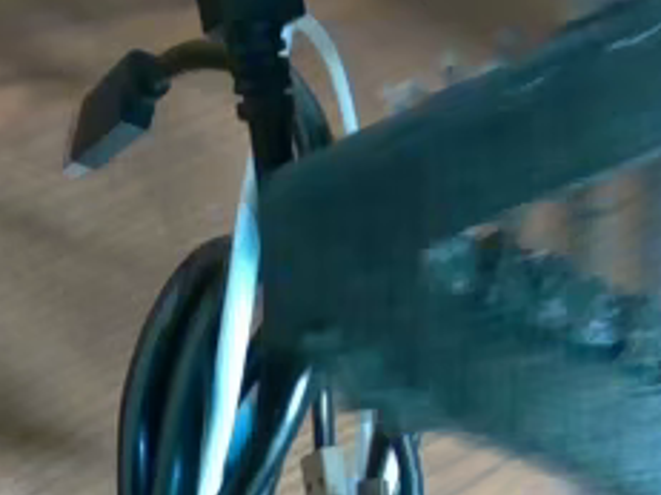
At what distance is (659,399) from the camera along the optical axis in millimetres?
70

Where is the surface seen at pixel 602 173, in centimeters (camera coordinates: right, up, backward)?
(1.8, 0.5, -7.0)

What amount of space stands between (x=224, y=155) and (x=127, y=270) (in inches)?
2.08

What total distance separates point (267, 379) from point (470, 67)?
0.933 ft

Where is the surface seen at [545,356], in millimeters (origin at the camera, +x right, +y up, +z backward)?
(15, -8, -71)

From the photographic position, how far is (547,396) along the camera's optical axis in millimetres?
71

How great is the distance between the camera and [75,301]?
270mm

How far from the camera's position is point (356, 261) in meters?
0.075

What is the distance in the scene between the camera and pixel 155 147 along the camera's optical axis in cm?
29.5

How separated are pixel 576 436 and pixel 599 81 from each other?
0.025 m

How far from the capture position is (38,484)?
25.3cm

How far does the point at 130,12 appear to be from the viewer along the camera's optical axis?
0.300 m

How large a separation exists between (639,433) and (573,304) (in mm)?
10

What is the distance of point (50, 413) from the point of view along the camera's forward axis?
259 millimetres

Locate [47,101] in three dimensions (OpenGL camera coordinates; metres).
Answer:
(-0.087, 0.045, -0.279)

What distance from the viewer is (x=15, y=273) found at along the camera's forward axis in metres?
0.263

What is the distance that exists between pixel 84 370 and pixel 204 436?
0.603ft

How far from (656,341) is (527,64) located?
22 millimetres
